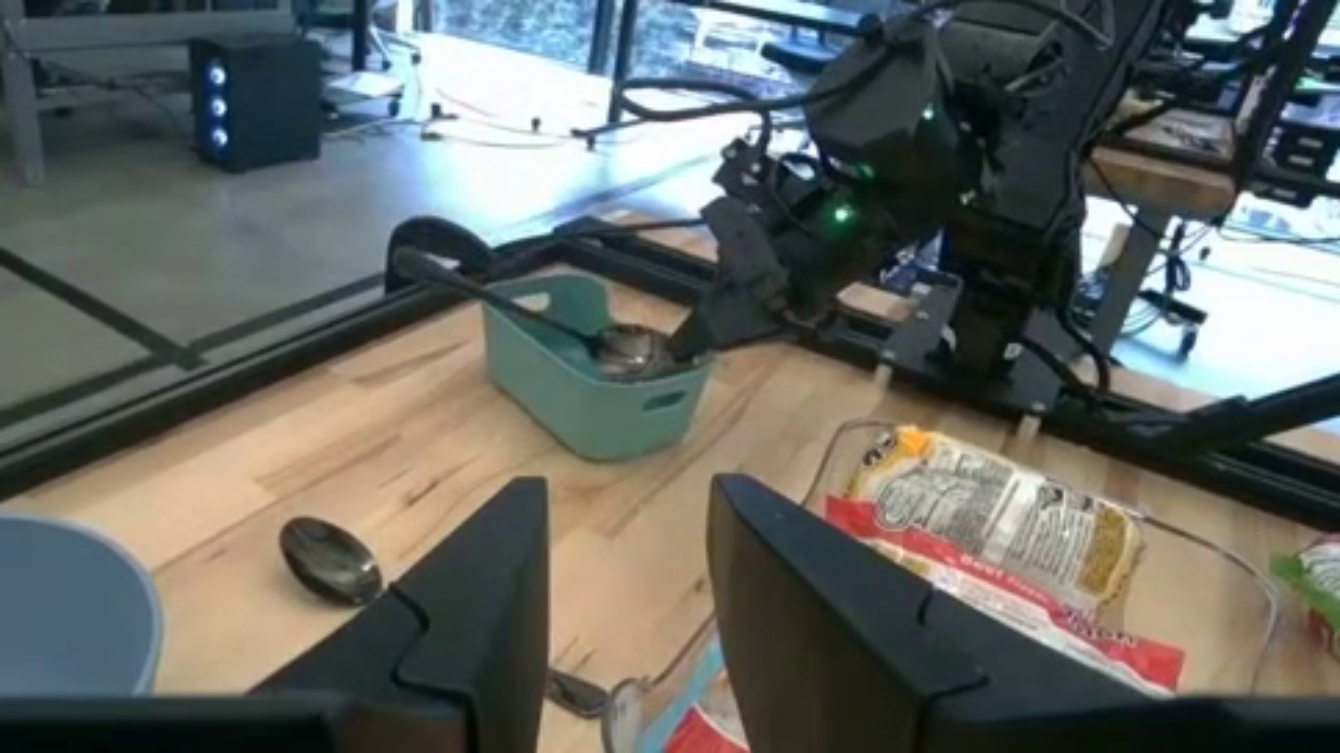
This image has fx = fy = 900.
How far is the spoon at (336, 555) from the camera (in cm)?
40.4
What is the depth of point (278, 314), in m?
2.636
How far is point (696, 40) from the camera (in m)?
4.811
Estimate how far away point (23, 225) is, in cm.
296.9
